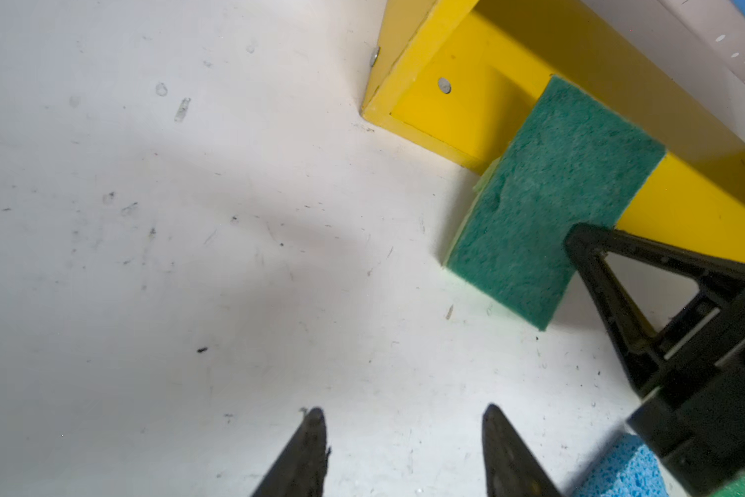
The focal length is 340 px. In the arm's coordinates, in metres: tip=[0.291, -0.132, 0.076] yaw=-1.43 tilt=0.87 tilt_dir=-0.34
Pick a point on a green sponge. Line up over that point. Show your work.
Green sponge: at (579, 160)
Spot straight below the gripper: (333, 388)
Offset right in the picture ≈ 0.114 m
Offset up in the picture ≈ 0.106 m
Picture right, in the arm's axes = (cos(yaw), sin(yaw)) = (cos(-1.43), sin(-1.43)) = (0.140, -0.990)
Picture up, in the arm's axes = (-sin(yaw), cos(yaw)) = (0.990, 0.140)
Move = offset right · picture right + offset up · picture up = 0.114 · (0.140, -0.990) + 0.106 · (0.990, 0.140) = (0.121, -0.098) m
Target = tip + move = (0.291, -0.132) + (0.121, -0.098) = (0.412, -0.230) m
Distance to move = √(0.121² + (-0.098)²) = 0.156 m
Lined up already (within 0.02 m)? 0.156 ≥ 0.02, so no
